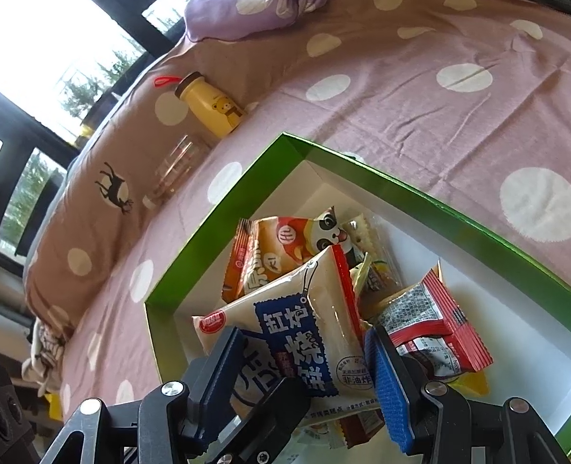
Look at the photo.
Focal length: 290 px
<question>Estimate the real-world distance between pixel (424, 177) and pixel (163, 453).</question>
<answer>9.4 inches</answer>
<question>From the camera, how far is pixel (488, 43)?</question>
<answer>10.1 inches</answer>
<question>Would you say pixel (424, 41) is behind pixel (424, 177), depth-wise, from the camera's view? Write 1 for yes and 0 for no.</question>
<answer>1</answer>
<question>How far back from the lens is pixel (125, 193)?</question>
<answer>20.9 inches</answer>
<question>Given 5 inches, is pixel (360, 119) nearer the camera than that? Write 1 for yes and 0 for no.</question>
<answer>0</answer>
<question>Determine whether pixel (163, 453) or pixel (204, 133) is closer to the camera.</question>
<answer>Pixel (163, 453)</answer>
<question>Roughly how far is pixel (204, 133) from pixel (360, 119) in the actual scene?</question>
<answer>12.3 inches</answer>
